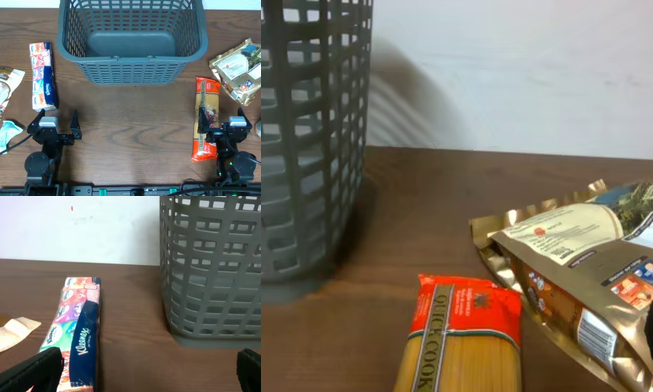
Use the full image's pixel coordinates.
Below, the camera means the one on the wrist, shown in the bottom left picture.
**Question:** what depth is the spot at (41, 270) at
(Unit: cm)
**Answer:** Approx. 57.9cm

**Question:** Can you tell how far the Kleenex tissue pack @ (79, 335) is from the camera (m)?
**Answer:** Approx. 0.260m

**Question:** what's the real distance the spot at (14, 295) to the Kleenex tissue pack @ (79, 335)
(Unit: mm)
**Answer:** Approx. 292mm

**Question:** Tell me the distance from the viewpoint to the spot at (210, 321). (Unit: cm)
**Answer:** Approx. 26.3cm

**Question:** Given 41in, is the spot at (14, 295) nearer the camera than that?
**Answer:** Yes

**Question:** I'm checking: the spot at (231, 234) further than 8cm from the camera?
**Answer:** Yes

